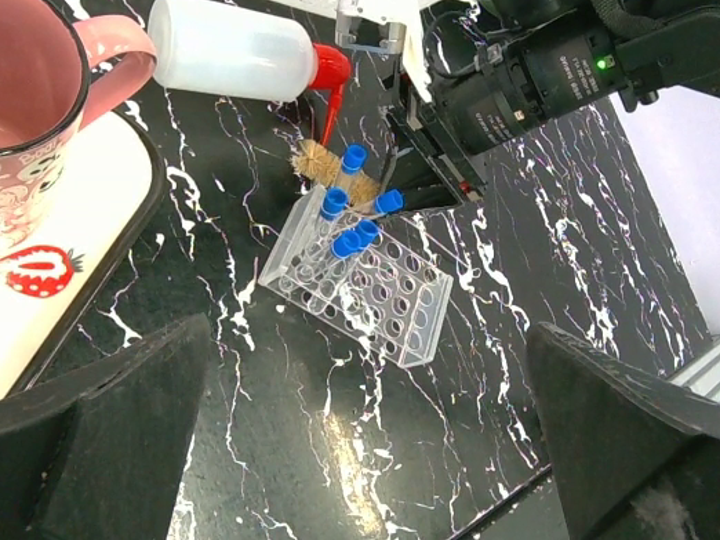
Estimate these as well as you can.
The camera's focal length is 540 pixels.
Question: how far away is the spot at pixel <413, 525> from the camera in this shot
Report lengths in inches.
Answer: Close to 14.9 in.

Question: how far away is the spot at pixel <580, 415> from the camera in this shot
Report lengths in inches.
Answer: Close to 4.3 in.

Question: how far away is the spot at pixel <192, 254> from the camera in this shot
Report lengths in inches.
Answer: Close to 13.7 in.

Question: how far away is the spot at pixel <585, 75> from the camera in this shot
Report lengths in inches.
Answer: Close to 11.7 in.

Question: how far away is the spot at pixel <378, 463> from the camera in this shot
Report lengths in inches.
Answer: Close to 14.9 in.

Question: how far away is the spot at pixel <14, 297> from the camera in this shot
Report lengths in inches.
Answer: Close to 11.2 in.

